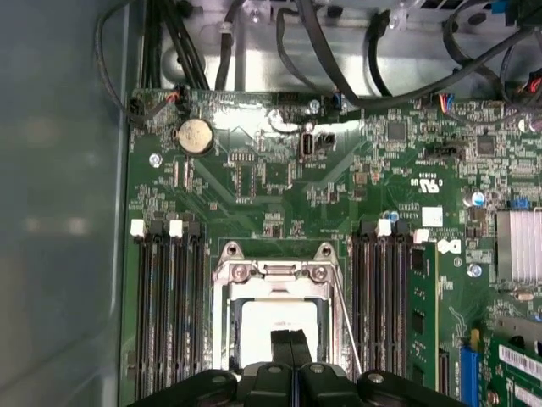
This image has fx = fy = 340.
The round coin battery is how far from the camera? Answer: about 19.5 cm
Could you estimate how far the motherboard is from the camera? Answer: about 20.2 cm
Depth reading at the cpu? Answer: about 18.8 cm
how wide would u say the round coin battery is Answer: about 2.2 cm
